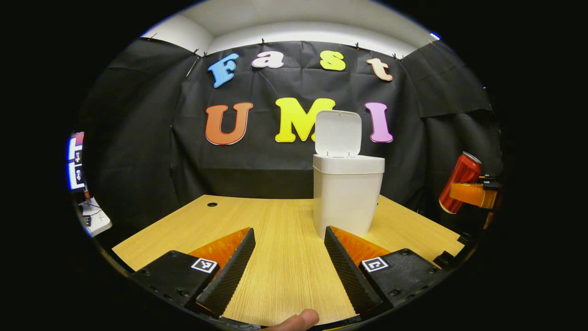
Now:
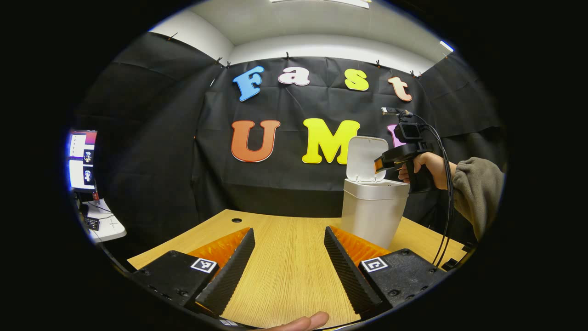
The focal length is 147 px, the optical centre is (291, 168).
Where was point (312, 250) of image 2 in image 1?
[280, 231]
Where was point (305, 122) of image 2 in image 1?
[277, 102]
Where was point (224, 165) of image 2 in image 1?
[199, 150]
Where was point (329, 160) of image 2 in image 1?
[303, 138]
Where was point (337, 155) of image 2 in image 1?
[311, 133]
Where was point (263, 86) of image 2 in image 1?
[237, 71]
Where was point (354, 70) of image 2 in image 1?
[330, 52]
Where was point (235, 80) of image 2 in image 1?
[210, 68]
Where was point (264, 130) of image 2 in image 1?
[237, 112]
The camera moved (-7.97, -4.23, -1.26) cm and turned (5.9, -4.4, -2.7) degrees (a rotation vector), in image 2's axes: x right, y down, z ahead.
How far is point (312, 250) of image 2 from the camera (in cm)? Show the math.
Match in image 1: (280, 231)
Lens distortion: too large to triangulate
Depth: about 40.4 cm
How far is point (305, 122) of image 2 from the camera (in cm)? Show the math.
Match in image 1: (277, 102)
Lens distortion: too large to triangulate
Depth: about 79.9 cm
